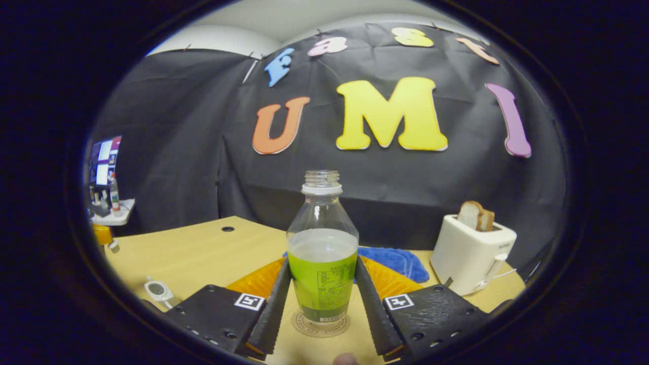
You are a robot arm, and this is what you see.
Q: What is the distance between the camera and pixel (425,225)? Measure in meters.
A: 0.405
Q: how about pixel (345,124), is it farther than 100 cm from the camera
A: No
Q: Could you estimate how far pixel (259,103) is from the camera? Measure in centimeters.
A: 78.0
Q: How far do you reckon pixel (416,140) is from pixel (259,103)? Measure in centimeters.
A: 85.5
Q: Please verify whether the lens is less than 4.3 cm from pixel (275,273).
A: No
